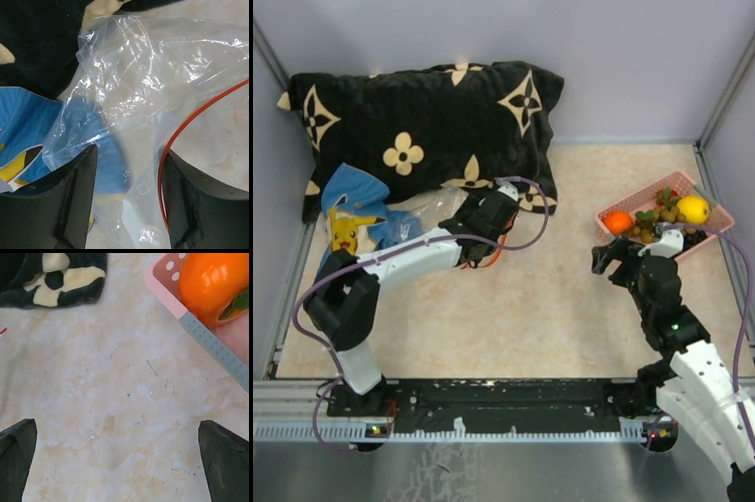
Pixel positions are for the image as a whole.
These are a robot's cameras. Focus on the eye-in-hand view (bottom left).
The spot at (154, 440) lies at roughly 30.0 cm from the camera.
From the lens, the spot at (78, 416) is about 35.2 cm away.
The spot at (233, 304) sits 25.3 cm from the camera.
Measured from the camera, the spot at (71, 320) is 40.9 cm away.
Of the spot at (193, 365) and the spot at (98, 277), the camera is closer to the spot at (193, 365).
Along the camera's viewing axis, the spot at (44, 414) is 37.7 cm out.
